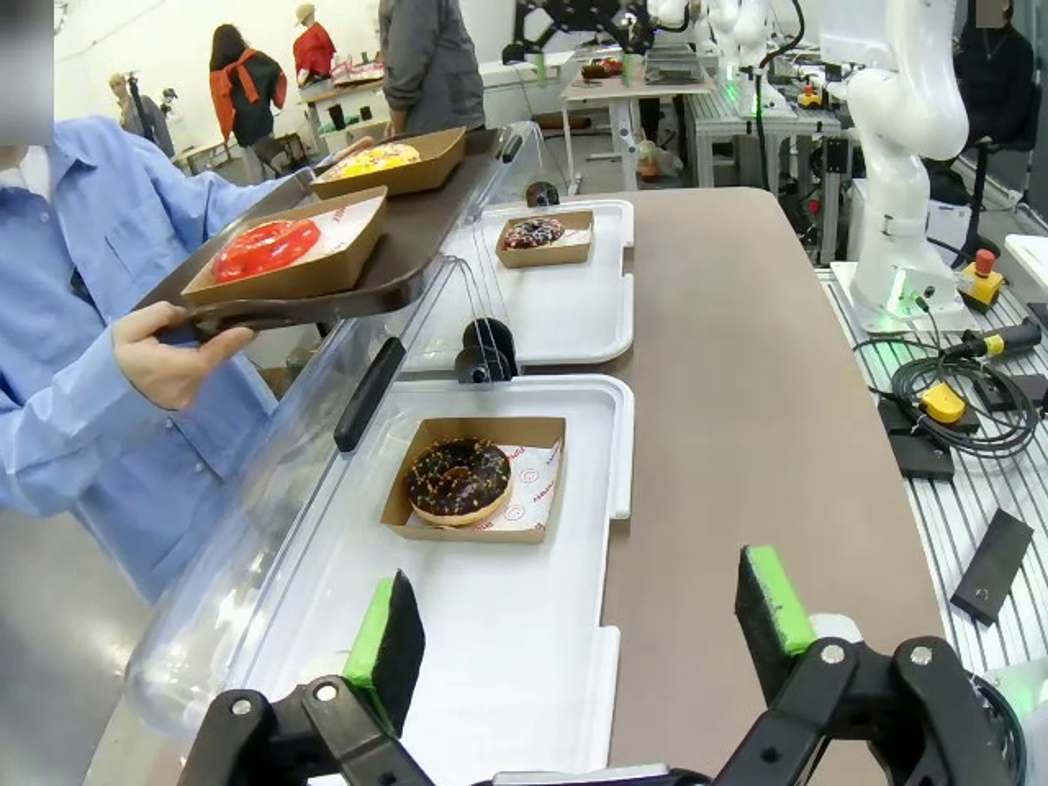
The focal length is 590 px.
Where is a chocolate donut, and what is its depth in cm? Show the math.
Pixel: (460, 478)
Edge pixels: (407, 493), (510, 472)
Size in the image = √((510 - 407)² + (493 - 472)²) = 105 px
Real size ≈ 9.1 cm
Depth = focal length × real size / size in the image = 590 × 9.1 / 105 = 51.1 cm
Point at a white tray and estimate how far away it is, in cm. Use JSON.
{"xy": [514, 695], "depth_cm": 37.2}
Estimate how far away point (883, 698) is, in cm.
8.2
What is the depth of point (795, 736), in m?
0.073
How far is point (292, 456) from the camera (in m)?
0.357
